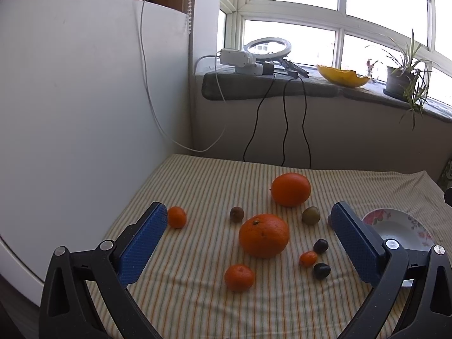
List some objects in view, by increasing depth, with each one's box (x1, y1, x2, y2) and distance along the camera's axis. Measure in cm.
- orange fruit: [224, 264, 255, 292], 19.8 cm
- black round fruit: [313, 263, 331, 280], 21.5 cm
- orange fruit: [299, 251, 318, 267], 23.4 cm
- orange fruit: [239, 214, 289, 258], 23.9 cm
- black round fruit: [313, 238, 329, 254], 25.5 cm
- orange fruit: [167, 206, 187, 229], 28.6 cm
- brown round fruit: [302, 206, 320, 225], 31.0 cm
- brown round fruit: [230, 206, 245, 223], 31.4 cm
- orange fruit: [271, 173, 311, 207], 33.4 cm
- yellow bowl: [317, 65, 370, 88], 51.7 cm
- white ring light: [243, 37, 292, 60], 82.2 cm

